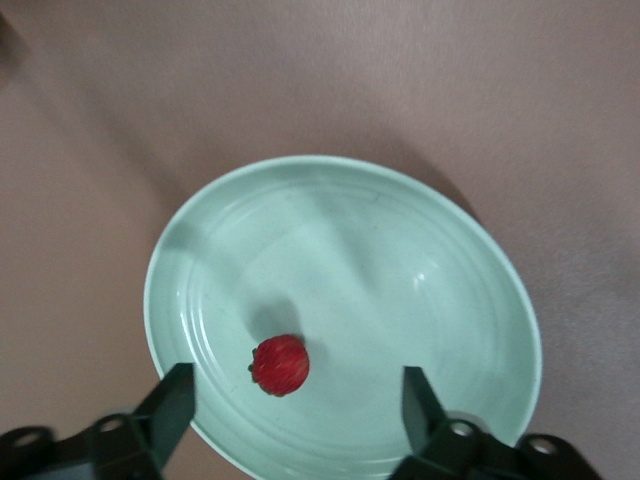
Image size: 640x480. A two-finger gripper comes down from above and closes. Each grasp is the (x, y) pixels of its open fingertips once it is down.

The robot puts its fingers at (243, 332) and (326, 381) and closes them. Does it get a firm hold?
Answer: Yes

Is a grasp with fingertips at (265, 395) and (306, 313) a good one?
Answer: Yes

